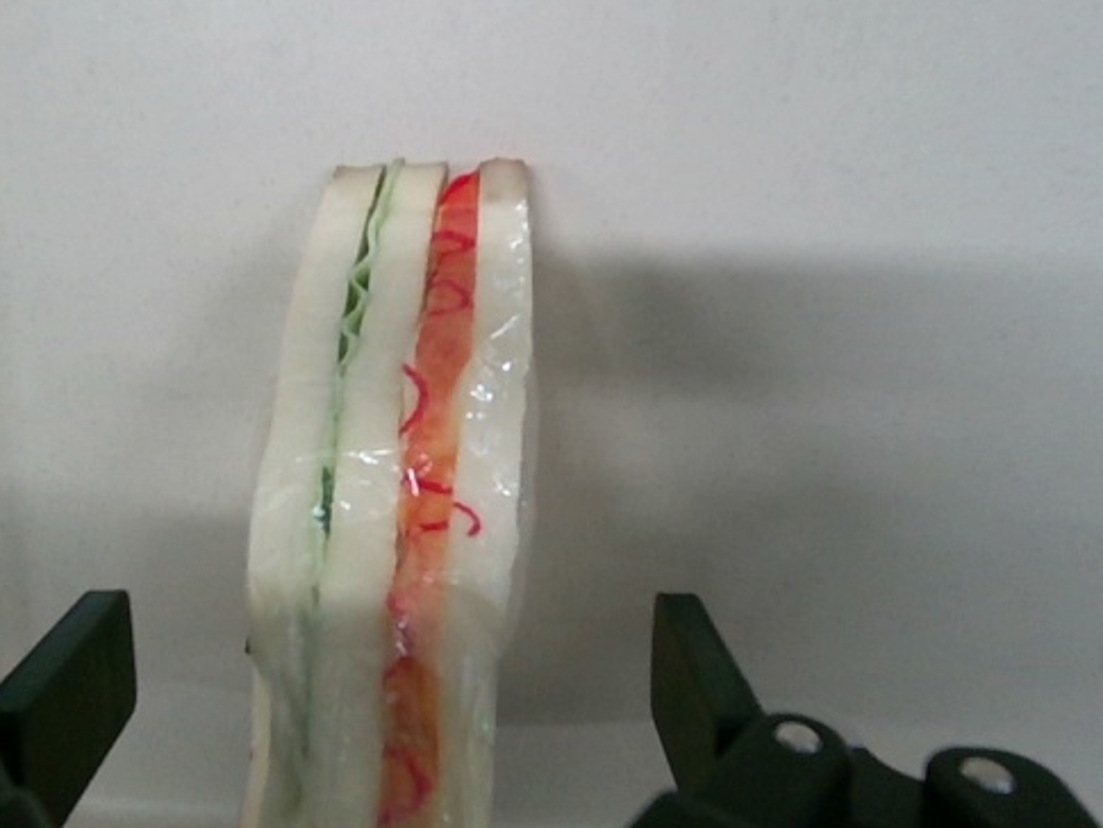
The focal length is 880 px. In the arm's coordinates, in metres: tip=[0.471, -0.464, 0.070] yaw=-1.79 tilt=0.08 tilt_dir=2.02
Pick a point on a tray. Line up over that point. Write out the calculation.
Tray: pixel (824, 108)
Where the gripper would land: (400, 605)
Gap right in the image ≈ 0.092 m
Gap up in the image ≈ 0.090 m
Image right, in the arm's axes = (cos(yaw), sin(yaw)) = (cos(-1.79), sin(-1.79)) = (-0.217, -0.976)
Image up, in the arm's axes = (-sin(yaw), cos(yaw)) = (0.976, -0.217)
Move = gap right × image right + gap up × image up = 0.092 × (-0.217, -0.976) + 0.090 × (0.976, -0.217) = (0.068, -0.109) m
Target = tip + move = (0.471, -0.464) + (0.068, -0.109) = (0.539, -0.573) m
Length of the move = √(0.068² + (-0.109)²) = 0.128 m
Lined up already (within 0.02 m)? 0.128 ≥ 0.02, so no
